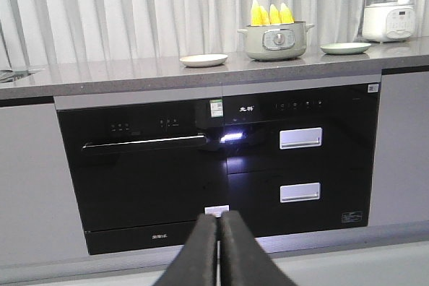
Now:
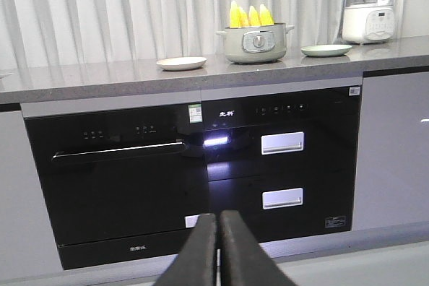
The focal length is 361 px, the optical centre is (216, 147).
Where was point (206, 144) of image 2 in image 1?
[226, 138]
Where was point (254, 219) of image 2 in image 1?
[272, 212]
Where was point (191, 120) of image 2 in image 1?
[212, 115]
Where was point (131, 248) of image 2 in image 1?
[153, 236]
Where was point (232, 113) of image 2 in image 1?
[252, 109]
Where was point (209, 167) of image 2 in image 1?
[228, 160]
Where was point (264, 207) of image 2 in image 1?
[282, 201]
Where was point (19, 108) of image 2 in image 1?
[53, 101]
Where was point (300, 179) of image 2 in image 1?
[317, 174]
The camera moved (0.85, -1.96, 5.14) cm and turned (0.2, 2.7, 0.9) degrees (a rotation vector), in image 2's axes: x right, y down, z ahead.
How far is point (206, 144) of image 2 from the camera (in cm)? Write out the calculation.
Match in image 1: (226, 138)
Lens distortion: small
Corrected for the turn = (226, 138) rotated by (-0.2, -2.7, -0.9) degrees = (209, 139)
Parallax in y = 139 − 144 = -5 px, too small to triangulate
Depth ≈ 130.9 cm
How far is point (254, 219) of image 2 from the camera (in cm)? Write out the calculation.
Match in image 1: (272, 212)
Lens distortion: small
Corrected for the turn = (272, 212) rotated by (-0.2, -2.7, -0.9) degrees = (256, 212)
Parallax in y = 212 − 219 = -7 px, too small to triangulate
Depth ≈ 145.7 cm
